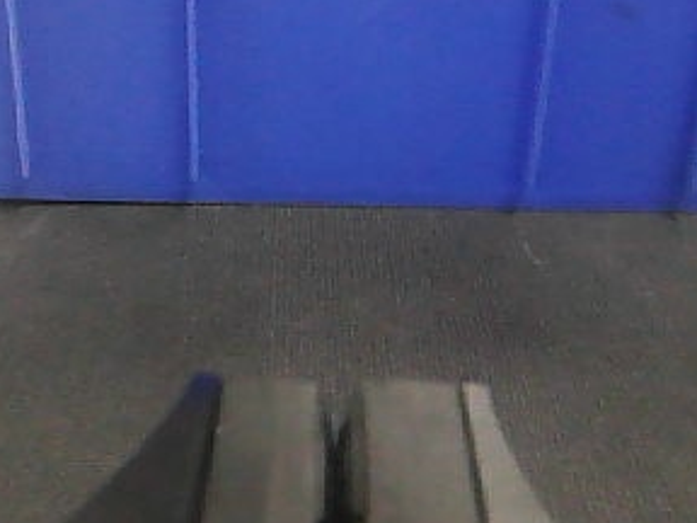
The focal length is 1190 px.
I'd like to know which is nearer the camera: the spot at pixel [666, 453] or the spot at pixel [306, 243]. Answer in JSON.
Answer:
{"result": "spot at pixel [666, 453]"}
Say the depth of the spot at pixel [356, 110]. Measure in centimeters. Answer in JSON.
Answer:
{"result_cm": 46.5}
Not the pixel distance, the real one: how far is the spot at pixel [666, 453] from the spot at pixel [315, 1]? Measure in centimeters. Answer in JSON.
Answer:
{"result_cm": 20.3}
